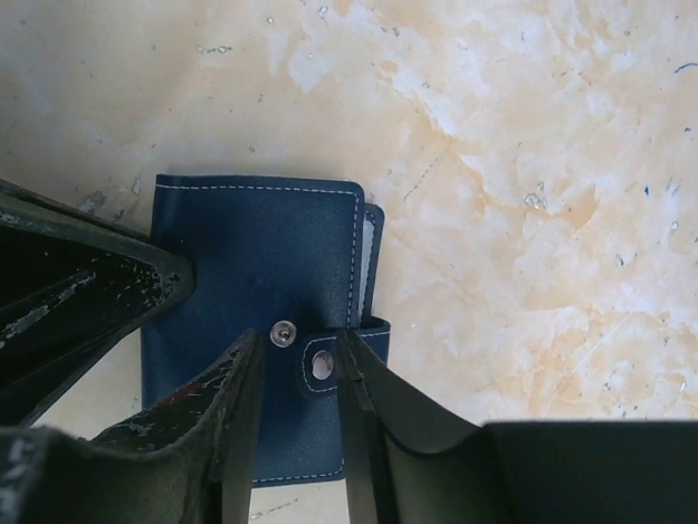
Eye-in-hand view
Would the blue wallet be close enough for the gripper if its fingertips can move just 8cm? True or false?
true
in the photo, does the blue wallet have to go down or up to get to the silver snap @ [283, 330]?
down
